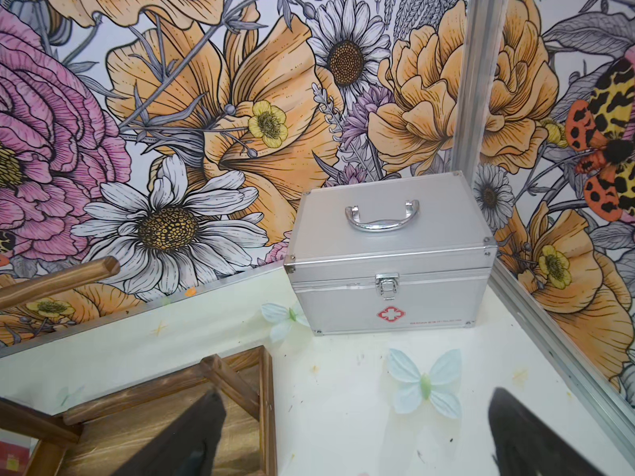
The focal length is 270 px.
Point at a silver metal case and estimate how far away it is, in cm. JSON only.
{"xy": [392, 249], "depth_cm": 31.6}
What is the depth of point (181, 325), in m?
0.487
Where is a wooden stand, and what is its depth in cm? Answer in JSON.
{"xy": [89, 438], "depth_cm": 37.2}
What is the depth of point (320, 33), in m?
0.364
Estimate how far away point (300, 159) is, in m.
0.465
